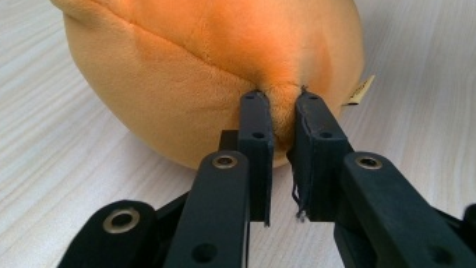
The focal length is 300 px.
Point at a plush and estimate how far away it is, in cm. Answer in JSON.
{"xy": [210, 16], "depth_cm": 10.7}
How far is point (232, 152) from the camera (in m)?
0.074
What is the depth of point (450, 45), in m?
0.267
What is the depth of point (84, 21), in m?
0.093
